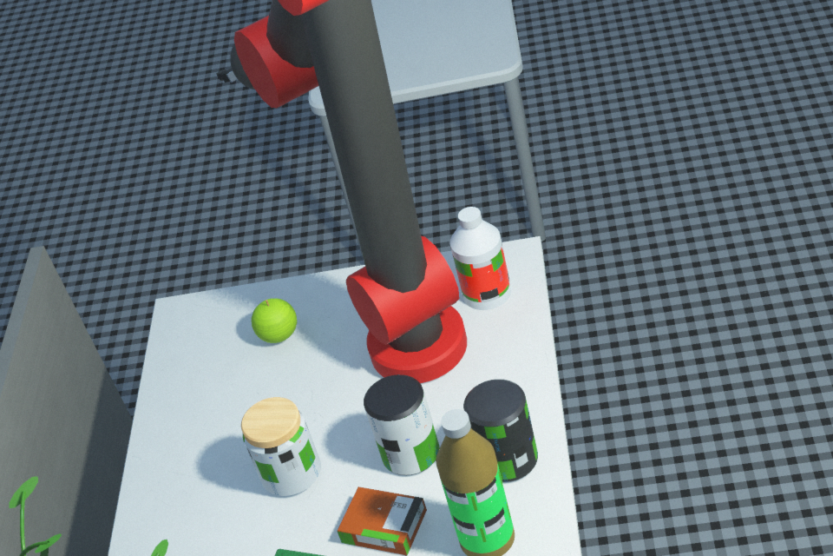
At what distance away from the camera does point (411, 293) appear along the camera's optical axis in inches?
67.55

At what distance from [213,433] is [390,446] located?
284 millimetres

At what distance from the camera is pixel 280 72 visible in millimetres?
1580

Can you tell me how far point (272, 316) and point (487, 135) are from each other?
5.152 ft

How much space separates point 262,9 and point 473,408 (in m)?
2.652

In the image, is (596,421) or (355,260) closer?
(596,421)

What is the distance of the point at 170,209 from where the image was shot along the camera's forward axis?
337.5 cm

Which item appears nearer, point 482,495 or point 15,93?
point 482,495

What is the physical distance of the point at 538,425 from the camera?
169.8 cm

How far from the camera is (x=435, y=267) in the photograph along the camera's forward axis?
172.7 cm

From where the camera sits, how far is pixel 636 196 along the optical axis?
305.6 cm

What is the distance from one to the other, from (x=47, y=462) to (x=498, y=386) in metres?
0.664

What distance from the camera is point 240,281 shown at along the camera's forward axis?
311.9 centimetres

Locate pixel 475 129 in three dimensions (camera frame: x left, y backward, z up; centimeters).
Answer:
(-14.5, -336.6, 36.7)

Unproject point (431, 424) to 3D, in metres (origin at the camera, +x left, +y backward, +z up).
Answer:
(-0.018, -1.660, -0.178)

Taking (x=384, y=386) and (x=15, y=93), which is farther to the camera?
(x=15, y=93)

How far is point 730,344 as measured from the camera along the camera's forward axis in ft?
8.775
